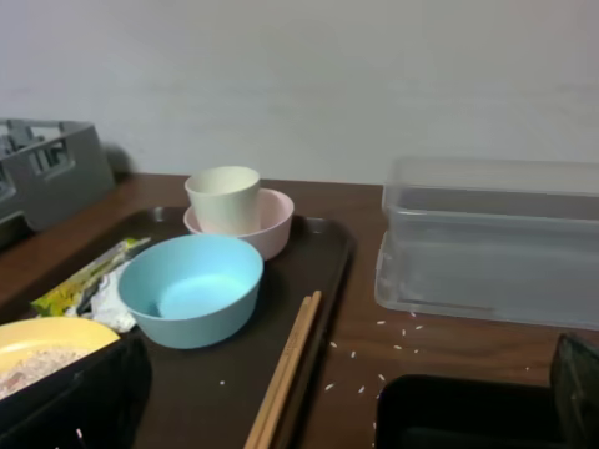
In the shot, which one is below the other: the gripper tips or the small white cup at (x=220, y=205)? the gripper tips
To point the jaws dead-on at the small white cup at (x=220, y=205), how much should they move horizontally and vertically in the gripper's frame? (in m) 0.122 meters left, then 0.077 meters down
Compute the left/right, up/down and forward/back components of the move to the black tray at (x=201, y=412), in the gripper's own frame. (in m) 0.100 meters left, then 0.166 meters down, then 0.128 meters forward
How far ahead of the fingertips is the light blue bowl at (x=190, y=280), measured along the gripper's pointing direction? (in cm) 25.8 centimeters
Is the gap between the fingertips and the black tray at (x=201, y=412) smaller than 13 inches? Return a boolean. true
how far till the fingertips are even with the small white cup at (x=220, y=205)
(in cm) 29.4 centimeters
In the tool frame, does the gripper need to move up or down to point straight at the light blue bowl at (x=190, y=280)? down
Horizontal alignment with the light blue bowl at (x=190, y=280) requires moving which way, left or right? left
